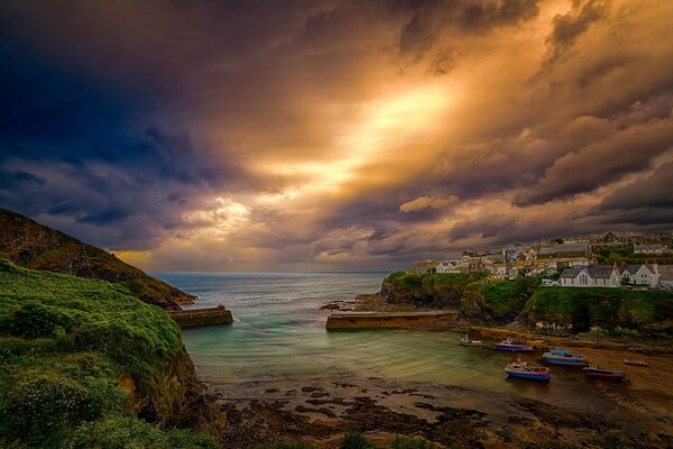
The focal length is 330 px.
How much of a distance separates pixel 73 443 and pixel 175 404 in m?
10.5

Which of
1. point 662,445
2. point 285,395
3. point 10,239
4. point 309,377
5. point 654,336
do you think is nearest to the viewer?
point 662,445

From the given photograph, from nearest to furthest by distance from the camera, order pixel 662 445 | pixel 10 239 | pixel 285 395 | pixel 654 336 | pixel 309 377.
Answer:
pixel 662 445 < pixel 285 395 < pixel 309 377 < pixel 654 336 < pixel 10 239

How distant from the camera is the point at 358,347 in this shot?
53.8 meters

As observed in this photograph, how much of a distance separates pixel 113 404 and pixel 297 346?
42796 mm

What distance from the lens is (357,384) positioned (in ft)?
113

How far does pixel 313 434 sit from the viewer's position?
22.9 meters

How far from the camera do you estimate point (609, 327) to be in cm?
5434

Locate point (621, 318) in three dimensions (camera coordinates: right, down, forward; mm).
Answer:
(46070, 15115, 53562)

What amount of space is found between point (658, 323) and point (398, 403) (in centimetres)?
4838

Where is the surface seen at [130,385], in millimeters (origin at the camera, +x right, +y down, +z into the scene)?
(-9535, 7457, 15375)

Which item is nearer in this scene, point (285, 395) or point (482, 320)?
point (285, 395)

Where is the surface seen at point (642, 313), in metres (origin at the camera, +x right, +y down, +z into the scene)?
(47.66, 13.90, 51.75)

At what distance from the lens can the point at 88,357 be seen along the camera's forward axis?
566 inches

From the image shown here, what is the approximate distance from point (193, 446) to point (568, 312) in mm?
66479

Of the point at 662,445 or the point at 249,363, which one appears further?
the point at 249,363

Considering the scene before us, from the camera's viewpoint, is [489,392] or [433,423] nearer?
[433,423]

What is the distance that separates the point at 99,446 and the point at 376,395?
83.9ft

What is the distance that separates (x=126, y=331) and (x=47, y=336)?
127 inches

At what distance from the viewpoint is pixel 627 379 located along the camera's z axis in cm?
3506

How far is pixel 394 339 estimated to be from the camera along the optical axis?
2357 inches

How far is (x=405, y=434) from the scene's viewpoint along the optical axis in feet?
75.0

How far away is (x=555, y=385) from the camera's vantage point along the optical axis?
3438cm
